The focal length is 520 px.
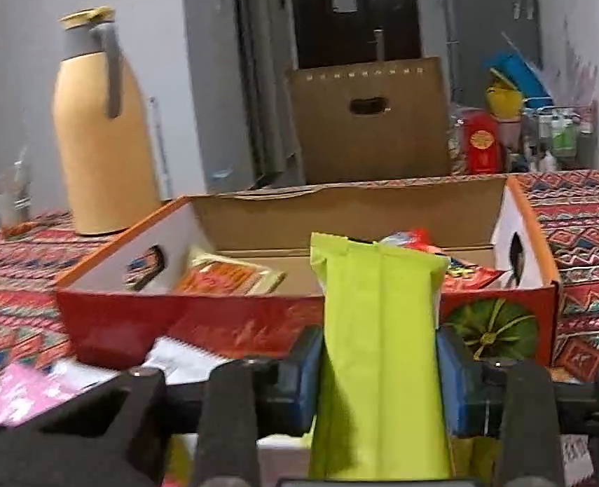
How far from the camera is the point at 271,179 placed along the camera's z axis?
4179mm

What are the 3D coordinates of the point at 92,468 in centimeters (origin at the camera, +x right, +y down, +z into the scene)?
(-2.8, 3.0, 6.1)

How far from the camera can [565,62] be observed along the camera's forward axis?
86.53 inches

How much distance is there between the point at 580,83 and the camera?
77.45 inches

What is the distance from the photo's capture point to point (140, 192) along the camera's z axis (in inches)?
28.03

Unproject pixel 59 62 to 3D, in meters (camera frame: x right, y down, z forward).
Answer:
(-1.556, -1.104, 2.918)

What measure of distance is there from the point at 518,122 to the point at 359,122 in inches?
47.77

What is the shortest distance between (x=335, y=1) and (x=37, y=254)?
4.576m

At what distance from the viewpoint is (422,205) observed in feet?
1.545

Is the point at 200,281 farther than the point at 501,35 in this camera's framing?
No

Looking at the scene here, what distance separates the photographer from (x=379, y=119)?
1.231m

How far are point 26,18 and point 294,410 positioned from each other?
361.6 centimetres

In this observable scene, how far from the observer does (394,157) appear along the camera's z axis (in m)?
1.240

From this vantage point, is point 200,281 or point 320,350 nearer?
point 320,350

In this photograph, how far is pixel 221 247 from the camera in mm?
545

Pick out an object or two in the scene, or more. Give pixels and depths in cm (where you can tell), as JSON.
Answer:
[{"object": "green snack packet", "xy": [378, 340], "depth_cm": 12.5}, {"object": "open red cardboard box", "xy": [298, 320]}]

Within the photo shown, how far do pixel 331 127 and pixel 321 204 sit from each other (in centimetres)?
77.7

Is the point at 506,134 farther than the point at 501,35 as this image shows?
No
